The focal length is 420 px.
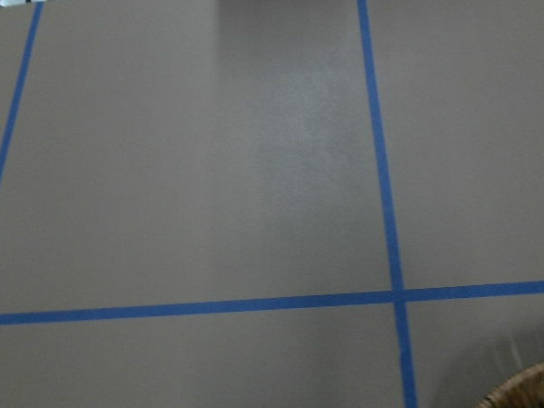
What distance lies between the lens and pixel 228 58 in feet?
1.524

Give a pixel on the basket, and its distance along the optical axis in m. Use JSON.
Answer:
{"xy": [531, 396], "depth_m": 0.310}

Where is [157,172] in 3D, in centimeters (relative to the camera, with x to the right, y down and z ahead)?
(-11.5, -3.1, 42.4)

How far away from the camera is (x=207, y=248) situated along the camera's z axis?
1.289 ft

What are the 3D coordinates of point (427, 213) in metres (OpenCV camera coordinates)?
(0.141, 0.008, 0.384)

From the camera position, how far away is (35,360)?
373 millimetres

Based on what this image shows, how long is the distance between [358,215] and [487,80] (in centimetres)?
19.7

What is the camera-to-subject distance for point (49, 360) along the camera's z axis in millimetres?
372

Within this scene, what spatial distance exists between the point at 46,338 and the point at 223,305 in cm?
16.2

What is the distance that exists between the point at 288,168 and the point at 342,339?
16.5 centimetres

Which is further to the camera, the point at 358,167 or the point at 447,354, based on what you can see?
the point at 358,167

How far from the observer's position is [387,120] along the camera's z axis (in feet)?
1.377

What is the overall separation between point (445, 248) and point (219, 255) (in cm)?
20.2

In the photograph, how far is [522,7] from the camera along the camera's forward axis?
450mm

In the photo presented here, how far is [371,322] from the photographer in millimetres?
358

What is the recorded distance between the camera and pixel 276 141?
0.424 meters

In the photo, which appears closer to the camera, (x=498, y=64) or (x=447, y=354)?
(x=447, y=354)

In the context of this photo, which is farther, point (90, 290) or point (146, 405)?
point (90, 290)
